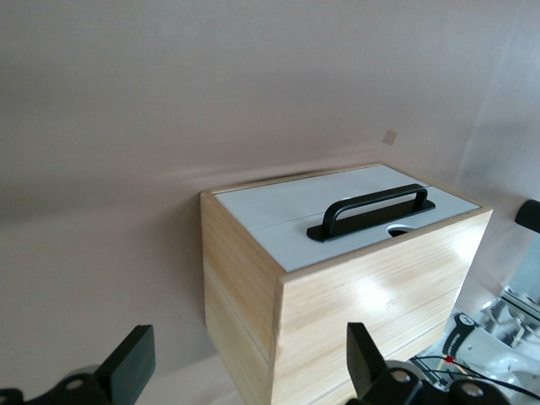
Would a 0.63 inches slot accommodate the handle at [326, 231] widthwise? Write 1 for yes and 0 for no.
0
